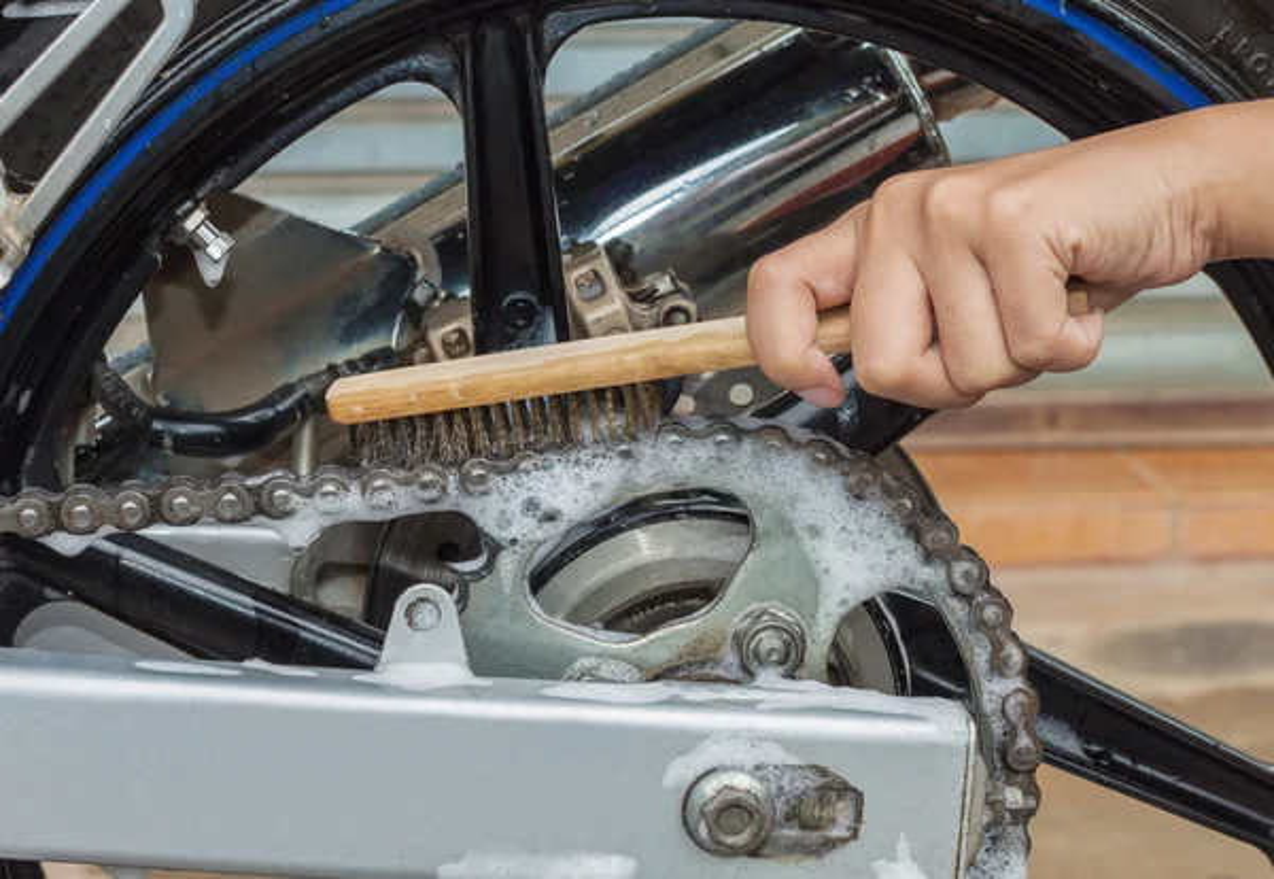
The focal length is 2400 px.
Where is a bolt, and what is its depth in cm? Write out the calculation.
Position in the image: (729, 812)
Opposite edges: (684, 807), (773, 820)
Apparent span = sqrt((773 - 684)**2 + (820 - 807)**2) = 90 px
Real span ~ 2.7 cm
Depth = focal length * real span / apparent span = 2400 * 2.7 / 90 = 72.0 cm
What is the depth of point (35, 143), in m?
0.704
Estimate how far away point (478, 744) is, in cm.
71.1
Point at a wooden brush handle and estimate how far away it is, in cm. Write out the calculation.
Position in the image: (570, 370)
Opposite edges: (328, 402), (1086, 294)
Apparent span = sqrt((1086 - 328)**2 + (402 - 294)**2) = 766 px
Real span ~ 22.8 cm
Depth = focal length * real span / apparent span = 2400 * 22.8 / 766 = 71.4 cm
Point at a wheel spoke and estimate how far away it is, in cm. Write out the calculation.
Position in the image: (508, 192)
Opposite edges: (495, 18), (521, 345)
Apparent span = sqrt((521 - 495)**2 + (345 - 18)**2) = 328 px
Real span ~ 10.6 cm
Depth = focal length * real span / apparent span = 2400 * 10.6 / 328 = 77.6 cm
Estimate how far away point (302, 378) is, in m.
0.877
